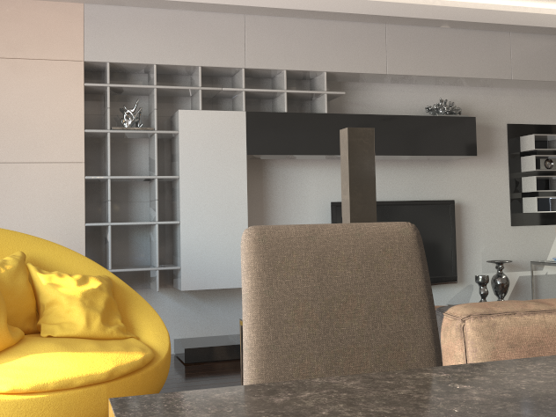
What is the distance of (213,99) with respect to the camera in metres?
5.97

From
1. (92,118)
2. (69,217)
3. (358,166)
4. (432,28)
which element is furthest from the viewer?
(432,28)

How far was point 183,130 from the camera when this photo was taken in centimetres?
553

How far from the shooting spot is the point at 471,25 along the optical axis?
6.10 meters

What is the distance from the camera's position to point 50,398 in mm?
3090

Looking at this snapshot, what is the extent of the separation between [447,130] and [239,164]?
1.73 metres

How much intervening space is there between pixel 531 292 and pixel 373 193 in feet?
15.3

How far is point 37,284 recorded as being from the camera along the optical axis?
3.83m

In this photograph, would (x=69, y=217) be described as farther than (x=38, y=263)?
Yes

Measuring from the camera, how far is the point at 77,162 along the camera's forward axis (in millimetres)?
5333

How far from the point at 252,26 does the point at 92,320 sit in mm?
2789

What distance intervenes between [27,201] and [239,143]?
1.50m

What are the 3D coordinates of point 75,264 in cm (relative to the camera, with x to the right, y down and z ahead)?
(-108, 30, 422)

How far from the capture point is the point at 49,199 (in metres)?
5.28

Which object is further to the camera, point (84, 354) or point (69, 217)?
point (69, 217)

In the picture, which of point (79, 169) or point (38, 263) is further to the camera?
point (79, 169)

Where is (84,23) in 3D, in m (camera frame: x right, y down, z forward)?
(-1.33, -1.28, 5.36)

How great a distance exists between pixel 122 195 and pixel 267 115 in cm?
122

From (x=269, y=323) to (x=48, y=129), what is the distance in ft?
13.9

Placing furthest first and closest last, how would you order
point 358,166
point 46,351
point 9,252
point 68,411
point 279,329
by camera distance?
point 9,252 → point 46,351 → point 68,411 → point 358,166 → point 279,329

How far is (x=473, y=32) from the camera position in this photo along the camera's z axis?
6.21m

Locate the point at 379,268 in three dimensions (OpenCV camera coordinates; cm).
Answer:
(20, 12, 149)

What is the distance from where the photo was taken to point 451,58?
242 inches
